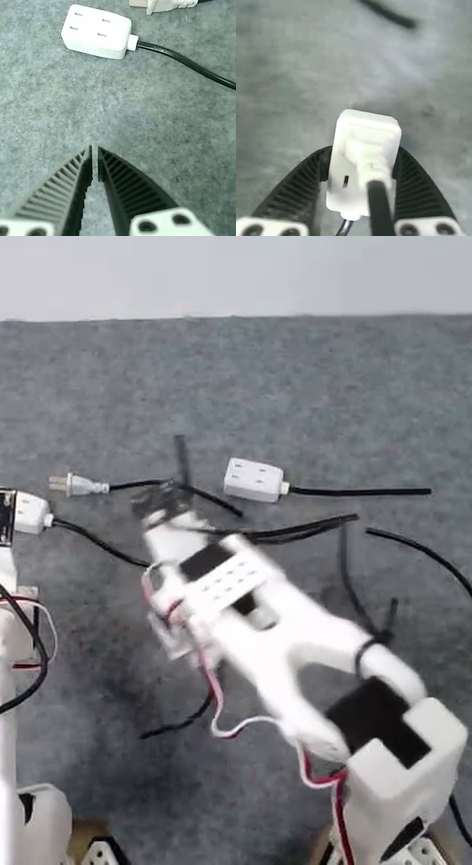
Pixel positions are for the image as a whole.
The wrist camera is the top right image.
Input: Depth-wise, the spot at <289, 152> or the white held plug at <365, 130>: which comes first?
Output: the white held plug at <365, 130>
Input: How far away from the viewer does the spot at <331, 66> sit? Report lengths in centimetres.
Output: about 12.1 centimetres
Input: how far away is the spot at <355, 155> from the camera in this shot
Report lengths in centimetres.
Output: about 10.7 centimetres
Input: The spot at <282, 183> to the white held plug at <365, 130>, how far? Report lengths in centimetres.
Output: about 4.3 centimetres
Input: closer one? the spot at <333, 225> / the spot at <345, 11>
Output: the spot at <345, 11>
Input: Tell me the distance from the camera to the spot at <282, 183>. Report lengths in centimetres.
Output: about 9.6 centimetres
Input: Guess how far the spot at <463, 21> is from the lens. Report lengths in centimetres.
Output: about 10.7 centimetres
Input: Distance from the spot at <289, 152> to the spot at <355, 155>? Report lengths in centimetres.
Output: about 5.4 centimetres
